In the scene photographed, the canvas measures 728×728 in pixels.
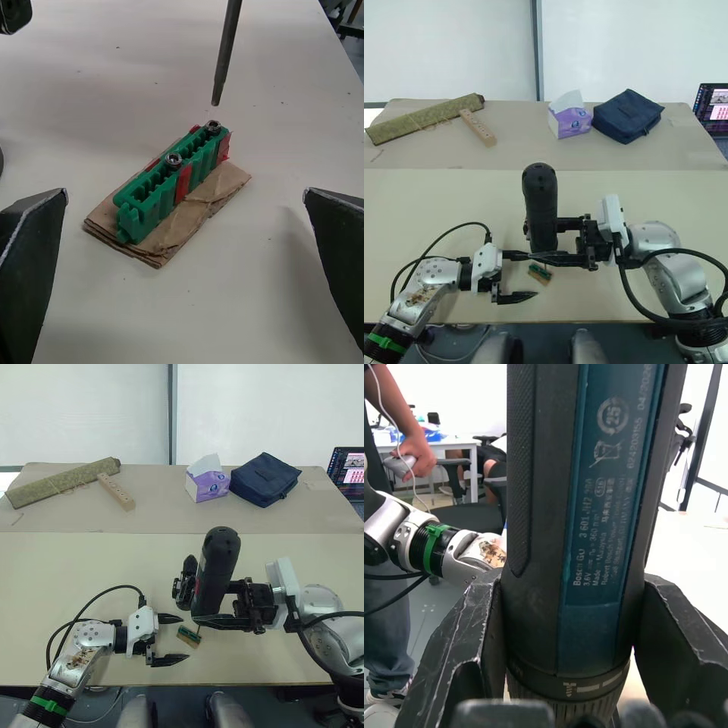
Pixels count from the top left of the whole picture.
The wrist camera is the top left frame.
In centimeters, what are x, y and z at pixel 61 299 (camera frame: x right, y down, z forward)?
(-3.0, 3.0, 8.7)

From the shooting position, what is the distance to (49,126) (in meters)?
0.13

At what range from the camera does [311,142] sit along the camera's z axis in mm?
140

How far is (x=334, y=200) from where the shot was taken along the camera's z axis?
8.9 centimetres

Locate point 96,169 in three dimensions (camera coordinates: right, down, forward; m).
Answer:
(-0.030, -0.004, 0.120)

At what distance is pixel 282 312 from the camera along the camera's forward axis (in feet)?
0.30

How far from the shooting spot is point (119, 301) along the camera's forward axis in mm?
89

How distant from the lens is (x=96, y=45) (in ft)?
0.60

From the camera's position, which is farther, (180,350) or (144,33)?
(144,33)

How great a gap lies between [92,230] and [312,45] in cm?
17.0

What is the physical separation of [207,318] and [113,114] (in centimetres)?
8.8

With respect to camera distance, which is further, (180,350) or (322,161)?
(322,161)

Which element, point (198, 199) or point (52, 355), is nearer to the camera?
point (52, 355)

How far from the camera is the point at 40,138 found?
129 mm

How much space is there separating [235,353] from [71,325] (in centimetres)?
3.9

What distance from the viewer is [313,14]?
0.24 metres

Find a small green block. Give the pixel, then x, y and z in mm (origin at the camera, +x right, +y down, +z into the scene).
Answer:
(172, 177), at (-3, -1, 101)
